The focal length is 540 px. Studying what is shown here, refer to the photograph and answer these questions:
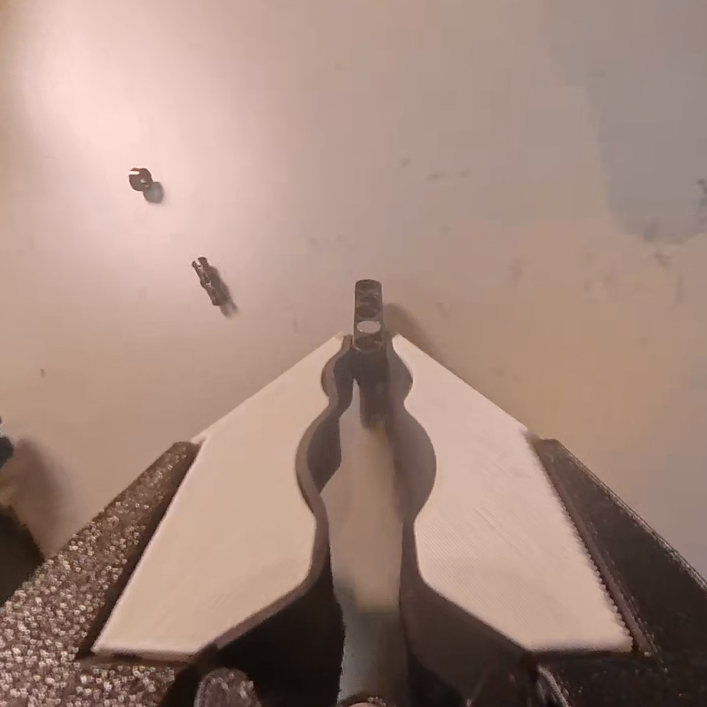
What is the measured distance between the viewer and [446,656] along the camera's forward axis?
0.225ft

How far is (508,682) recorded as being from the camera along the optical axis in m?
0.057

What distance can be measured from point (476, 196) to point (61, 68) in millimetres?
168

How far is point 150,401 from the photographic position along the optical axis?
169mm

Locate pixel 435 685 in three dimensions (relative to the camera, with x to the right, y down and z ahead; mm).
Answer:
(21, 83, 126)

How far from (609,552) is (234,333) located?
0.412 ft

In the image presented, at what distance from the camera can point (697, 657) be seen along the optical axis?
0.059m

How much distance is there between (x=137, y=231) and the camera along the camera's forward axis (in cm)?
18.9

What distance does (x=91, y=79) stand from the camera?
213 mm

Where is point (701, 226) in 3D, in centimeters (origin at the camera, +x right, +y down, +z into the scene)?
(9.4, -3.3, 14.4)

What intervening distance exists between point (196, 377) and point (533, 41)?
147 mm

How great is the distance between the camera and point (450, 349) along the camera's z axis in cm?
15.1

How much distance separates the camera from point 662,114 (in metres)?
0.156

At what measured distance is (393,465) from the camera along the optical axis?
0.145 metres

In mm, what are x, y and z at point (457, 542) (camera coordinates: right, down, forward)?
(15, 28, 75)
